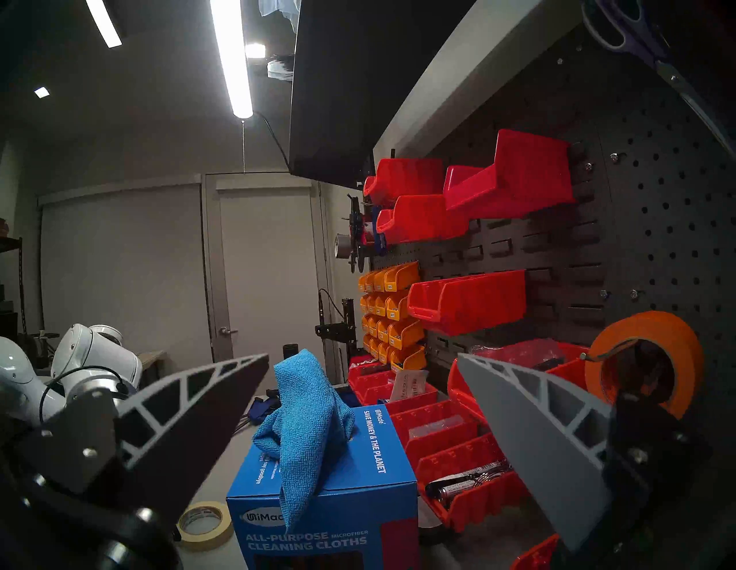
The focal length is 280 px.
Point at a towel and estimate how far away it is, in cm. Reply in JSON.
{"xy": [310, 430], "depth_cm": 25.6}
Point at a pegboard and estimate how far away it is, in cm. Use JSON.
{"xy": [609, 101], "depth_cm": 24.5}
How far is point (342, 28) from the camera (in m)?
0.451
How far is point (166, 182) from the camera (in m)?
2.310
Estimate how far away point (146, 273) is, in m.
2.289
